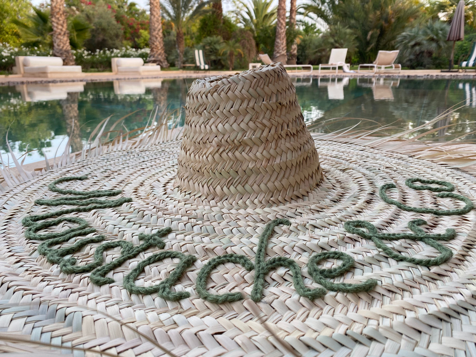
the hat crown span across ... 17.7 cm
the hat crown range from camera ... 52.7 cm
approx. length of the embroidered word marrakech ... 46.6 cm
